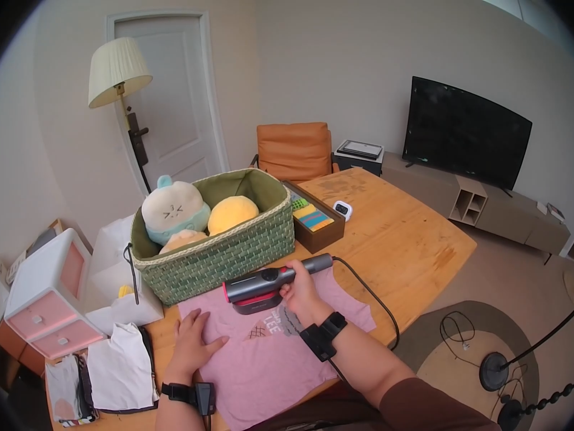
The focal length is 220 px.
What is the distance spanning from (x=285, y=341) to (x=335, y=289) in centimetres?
17.5

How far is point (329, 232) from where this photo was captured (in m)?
0.59

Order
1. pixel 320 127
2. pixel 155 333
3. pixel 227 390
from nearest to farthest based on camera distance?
pixel 227 390
pixel 155 333
pixel 320 127

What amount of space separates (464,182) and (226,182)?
1760 millimetres

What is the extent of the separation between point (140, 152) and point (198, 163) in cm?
57.1

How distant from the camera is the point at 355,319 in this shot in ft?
1.40

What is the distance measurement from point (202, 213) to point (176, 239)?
0.410ft

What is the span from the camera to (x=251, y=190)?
0.73 m

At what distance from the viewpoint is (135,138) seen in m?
1.18

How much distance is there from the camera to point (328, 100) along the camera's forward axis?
63.85 inches

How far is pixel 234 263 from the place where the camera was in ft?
1.65

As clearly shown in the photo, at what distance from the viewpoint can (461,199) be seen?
4.455ft

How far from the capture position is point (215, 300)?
487mm

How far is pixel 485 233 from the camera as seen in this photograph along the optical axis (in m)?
1.24

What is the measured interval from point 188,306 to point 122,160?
1250 mm

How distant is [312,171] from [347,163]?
0.28 m

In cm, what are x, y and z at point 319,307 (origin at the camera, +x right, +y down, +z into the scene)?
(6.1, 17.2, 38.4)

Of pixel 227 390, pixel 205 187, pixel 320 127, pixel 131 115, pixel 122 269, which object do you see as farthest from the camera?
pixel 320 127

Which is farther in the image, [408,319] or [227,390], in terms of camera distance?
[408,319]

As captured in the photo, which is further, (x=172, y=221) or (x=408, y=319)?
(x=172, y=221)

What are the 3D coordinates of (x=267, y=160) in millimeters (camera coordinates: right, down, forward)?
(-147, -421, 1638)

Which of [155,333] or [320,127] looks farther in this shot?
[320,127]

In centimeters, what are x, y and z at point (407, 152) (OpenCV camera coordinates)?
(97.4, -52.2, 155.9)
